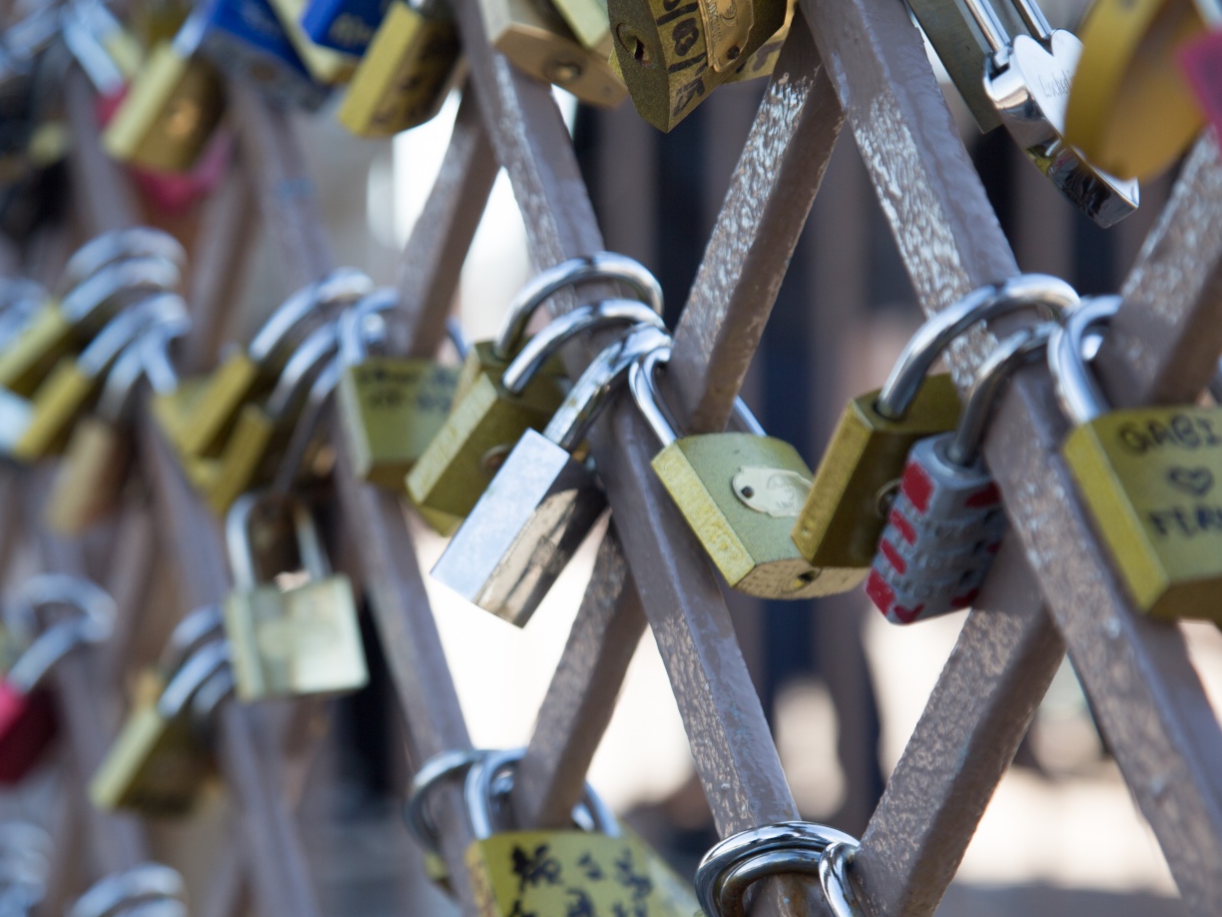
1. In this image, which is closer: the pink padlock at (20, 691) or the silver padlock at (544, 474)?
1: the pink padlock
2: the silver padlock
2
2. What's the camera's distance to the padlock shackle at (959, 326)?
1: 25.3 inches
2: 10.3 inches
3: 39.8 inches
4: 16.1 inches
4
